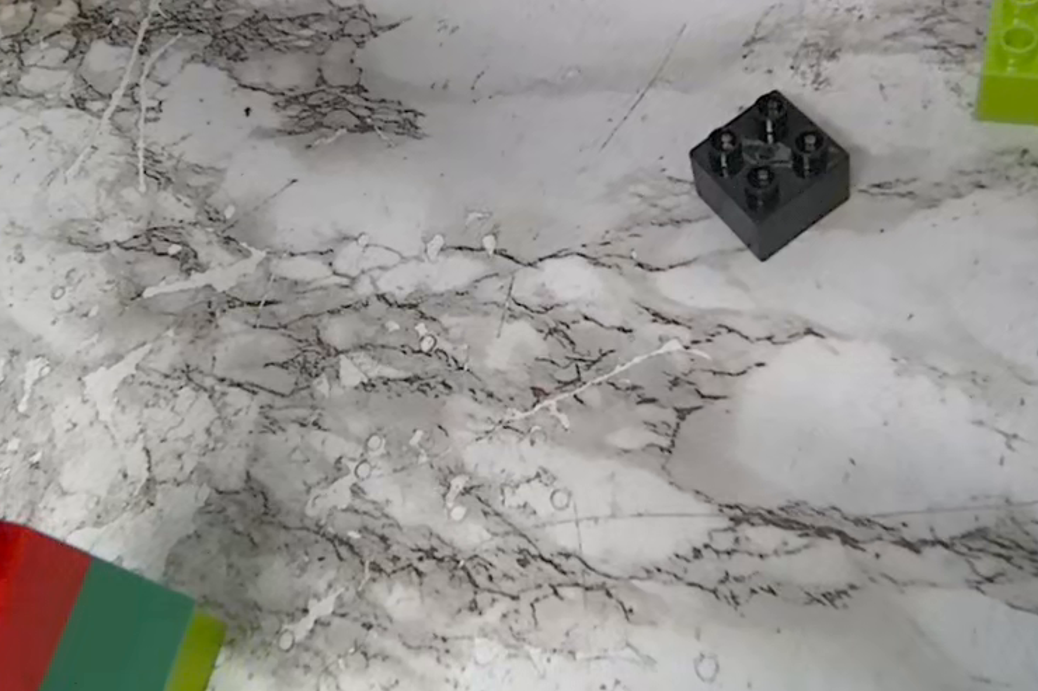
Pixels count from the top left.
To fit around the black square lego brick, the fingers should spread 3.6 centimeters.
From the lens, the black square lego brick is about 25.9 centimeters away.
